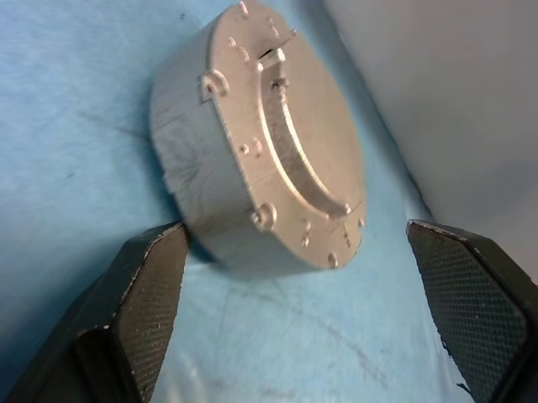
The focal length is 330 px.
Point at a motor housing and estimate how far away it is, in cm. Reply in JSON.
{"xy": [253, 160], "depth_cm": 8.9}
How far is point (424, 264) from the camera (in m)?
0.094
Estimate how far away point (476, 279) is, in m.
0.071
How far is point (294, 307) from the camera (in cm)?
14.2
